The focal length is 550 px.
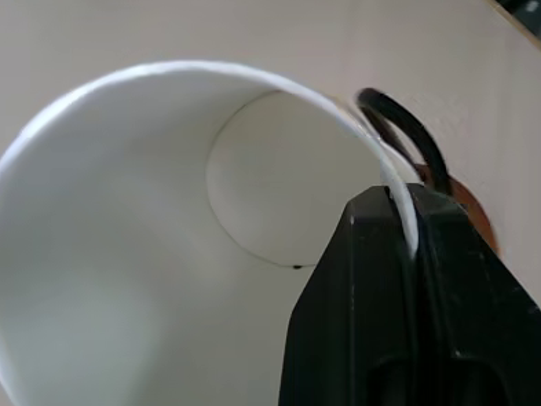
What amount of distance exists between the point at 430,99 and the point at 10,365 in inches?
9.52

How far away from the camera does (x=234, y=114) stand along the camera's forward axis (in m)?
0.142

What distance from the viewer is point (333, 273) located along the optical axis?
0.225 feet

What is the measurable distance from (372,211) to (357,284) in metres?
0.015

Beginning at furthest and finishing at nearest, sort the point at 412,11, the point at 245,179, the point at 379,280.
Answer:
the point at 412,11 → the point at 245,179 → the point at 379,280

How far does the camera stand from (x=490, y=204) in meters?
0.256

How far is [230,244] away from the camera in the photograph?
0.503 feet

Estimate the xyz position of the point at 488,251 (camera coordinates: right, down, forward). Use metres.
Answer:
(0.028, 0.006, 0.067)

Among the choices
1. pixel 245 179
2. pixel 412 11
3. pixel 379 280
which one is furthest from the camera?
pixel 412 11

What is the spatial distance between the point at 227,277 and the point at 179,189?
0.087 ft

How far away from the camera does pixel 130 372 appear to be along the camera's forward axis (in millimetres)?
106

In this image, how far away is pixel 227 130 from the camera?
0.473 feet

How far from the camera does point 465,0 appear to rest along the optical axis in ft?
0.938

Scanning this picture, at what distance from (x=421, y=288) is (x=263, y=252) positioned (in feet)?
0.295

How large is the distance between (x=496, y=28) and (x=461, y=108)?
5.0cm

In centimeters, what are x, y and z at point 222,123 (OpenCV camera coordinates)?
(-1.2, -2.1, 14.1)

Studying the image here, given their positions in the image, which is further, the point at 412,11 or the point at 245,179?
the point at 412,11

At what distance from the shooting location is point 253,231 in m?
0.154

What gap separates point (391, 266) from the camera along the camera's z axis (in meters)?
0.067

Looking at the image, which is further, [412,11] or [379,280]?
[412,11]

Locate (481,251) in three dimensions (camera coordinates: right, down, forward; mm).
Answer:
(27, 6, 67)
